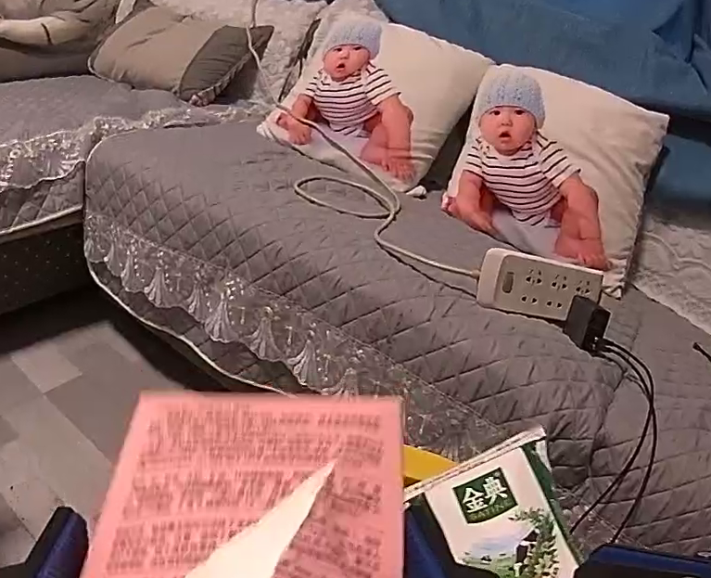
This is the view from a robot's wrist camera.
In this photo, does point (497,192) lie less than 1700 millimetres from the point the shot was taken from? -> Yes
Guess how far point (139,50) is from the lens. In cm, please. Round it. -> 149 centimetres
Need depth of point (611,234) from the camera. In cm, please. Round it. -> 100 centimetres
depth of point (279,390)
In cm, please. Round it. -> 87 centimetres
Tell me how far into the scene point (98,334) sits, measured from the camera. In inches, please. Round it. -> 46 inches
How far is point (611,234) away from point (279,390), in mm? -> 674 millimetres
